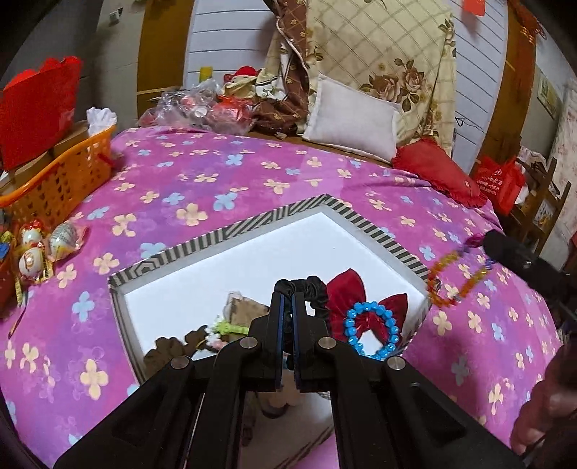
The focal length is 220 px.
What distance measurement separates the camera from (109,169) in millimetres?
359

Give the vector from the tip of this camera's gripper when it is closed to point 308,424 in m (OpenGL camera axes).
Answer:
(0.017, -0.121, -0.012)

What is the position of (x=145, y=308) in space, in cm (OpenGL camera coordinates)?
(-15.3, -7.1, -19.3)

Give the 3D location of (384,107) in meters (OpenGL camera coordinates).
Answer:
(0.455, 0.641, -0.839)

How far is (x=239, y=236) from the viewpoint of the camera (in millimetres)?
278

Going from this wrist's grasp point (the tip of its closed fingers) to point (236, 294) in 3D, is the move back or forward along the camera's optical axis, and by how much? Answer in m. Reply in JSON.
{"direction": "forward", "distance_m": 0.065}

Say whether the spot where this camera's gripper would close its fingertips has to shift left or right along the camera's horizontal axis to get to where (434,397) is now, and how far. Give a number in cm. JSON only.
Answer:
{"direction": "right", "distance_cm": 4.4}

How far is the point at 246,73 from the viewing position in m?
0.81

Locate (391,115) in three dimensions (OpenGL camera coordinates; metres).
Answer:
(0.491, 0.606, -0.853)

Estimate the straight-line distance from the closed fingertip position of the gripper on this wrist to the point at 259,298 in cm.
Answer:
11.1

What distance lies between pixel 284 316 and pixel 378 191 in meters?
0.48

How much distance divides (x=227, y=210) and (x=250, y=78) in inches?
32.16

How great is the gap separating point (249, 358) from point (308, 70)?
3.440ft

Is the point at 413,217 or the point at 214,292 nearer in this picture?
the point at 214,292

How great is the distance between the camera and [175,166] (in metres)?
0.43

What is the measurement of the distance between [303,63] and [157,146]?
649 mm

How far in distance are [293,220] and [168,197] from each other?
22.3cm

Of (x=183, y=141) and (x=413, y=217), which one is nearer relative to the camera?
(x=413, y=217)

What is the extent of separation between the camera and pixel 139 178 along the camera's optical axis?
381mm

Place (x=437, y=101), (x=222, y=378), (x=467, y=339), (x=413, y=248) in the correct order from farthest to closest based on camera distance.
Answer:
(x=437, y=101) → (x=413, y=248) → (x=467, y=339) → (x=222, y=378)

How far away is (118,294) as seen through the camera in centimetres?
17.8

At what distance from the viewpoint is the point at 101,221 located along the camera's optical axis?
0.846 ft

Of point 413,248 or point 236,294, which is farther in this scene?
point 413,248

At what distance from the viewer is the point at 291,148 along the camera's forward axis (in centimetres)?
61.1

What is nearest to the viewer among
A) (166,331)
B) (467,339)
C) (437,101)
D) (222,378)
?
(222,378)

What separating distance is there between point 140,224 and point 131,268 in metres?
0.12

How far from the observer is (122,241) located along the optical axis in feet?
0.83
